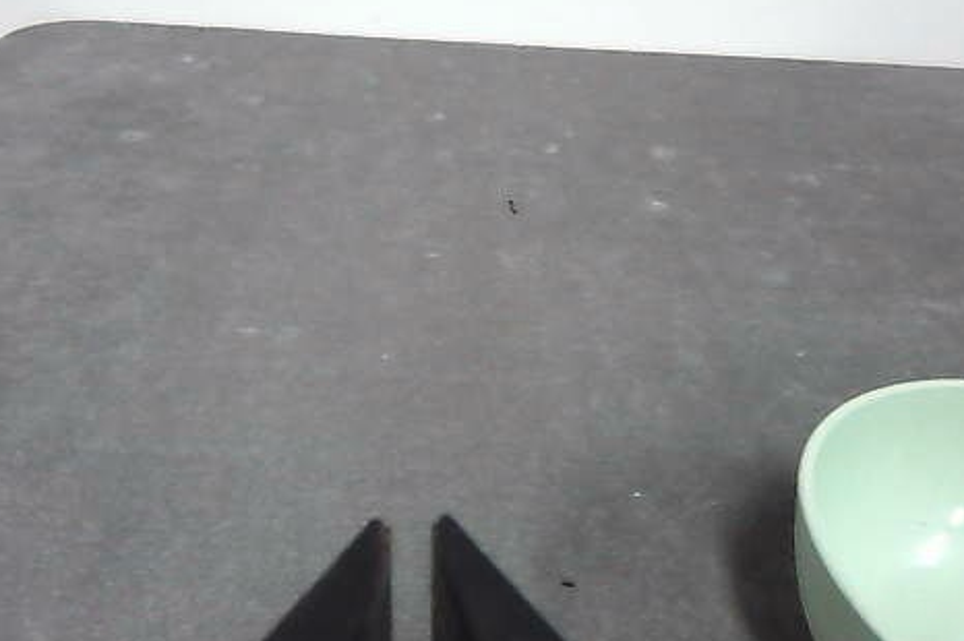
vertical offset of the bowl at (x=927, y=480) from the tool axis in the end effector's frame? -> Move 65 millimeters down.
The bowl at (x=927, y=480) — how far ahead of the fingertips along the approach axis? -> The bowl is 131 millimeters ahead.
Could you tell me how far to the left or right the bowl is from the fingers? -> Best guess: 145 millimeters right.
